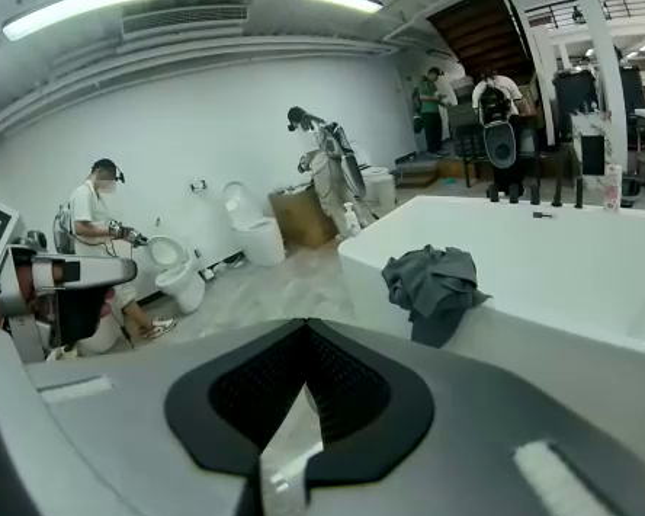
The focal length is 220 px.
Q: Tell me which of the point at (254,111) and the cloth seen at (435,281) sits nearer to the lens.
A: the cloth seen at (435,281)
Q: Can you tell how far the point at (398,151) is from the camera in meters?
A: 3.95 m
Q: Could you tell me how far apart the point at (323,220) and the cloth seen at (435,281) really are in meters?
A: 1.92 m
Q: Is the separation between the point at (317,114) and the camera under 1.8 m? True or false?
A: false
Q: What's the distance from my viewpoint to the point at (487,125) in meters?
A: 1.69 m
